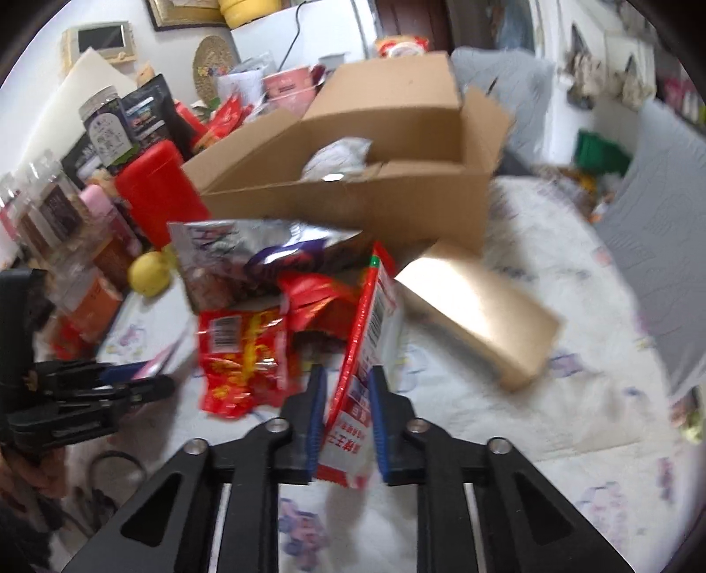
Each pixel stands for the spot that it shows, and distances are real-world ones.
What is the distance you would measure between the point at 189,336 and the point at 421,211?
0.726 feet

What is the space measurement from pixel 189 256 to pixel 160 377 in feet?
0.317

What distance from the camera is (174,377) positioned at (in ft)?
0.638

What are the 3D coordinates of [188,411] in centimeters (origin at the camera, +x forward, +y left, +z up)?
(17.1, 12.3, -8.5)

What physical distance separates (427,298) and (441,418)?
70 mm

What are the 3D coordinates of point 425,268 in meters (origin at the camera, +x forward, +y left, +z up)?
(0.160, -0.047, 0.020)

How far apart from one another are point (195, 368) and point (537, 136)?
673 millimetres

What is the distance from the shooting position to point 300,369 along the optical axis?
0.171 m

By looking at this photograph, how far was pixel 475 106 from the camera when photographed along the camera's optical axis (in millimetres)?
198

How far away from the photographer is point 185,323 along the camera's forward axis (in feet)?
0.766

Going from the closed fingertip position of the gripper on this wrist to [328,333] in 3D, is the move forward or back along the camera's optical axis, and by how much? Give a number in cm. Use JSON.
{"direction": "forward", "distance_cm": 3.8}

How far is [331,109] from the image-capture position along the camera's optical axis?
1.074ft

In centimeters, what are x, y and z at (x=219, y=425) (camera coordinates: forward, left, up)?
(16.1, 8.9, -8.7)

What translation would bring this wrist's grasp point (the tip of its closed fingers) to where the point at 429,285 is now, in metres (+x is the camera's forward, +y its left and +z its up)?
(0.025, -0.047, 0.046)

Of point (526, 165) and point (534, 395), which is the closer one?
point (534, 395)

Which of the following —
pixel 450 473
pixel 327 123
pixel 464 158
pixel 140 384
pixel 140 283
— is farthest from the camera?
pixel 327 123

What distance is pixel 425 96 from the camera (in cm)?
28.5

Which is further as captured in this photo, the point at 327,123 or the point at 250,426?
the point at 327,123

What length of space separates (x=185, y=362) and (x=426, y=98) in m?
0.422

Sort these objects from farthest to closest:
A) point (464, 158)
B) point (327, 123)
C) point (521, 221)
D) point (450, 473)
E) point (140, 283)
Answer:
point (327, 123) > point (464, 158) > point (140, 283) > point (521, 221) > point (450, 473)

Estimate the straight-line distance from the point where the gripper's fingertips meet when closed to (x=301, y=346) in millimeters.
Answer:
64

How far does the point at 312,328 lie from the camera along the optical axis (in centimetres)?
16.2

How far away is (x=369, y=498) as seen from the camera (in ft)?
0.384

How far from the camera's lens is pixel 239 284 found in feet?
0.660

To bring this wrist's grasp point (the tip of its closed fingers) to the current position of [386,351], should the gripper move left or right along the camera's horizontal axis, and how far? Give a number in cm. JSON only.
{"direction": "right", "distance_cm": 2.1}

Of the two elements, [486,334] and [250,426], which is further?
[250,426]

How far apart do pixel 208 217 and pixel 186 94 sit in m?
0.621
